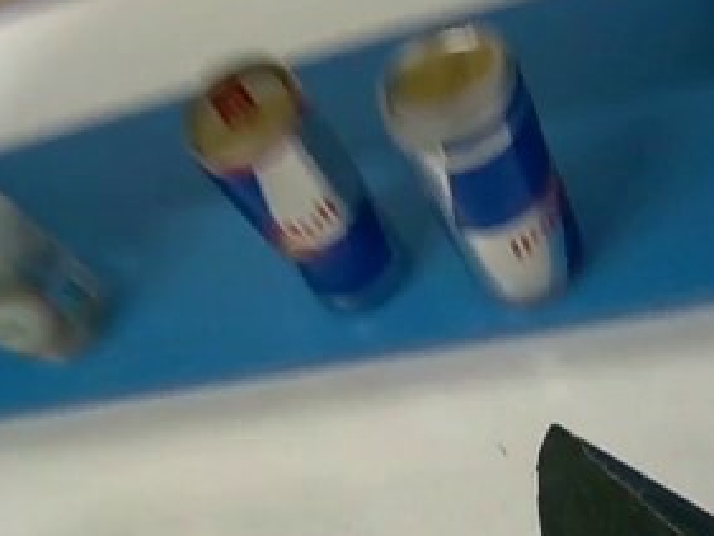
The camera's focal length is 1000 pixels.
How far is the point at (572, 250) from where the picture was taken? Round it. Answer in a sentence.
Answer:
The point at (572, 250) lies at roughly 44 centimeters from the camera.
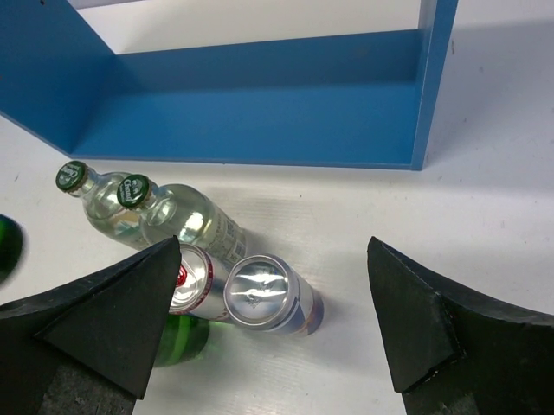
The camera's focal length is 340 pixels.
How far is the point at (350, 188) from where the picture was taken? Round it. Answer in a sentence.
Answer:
The point at (350, 188) lies at roughly 38 centimeters from the camera.
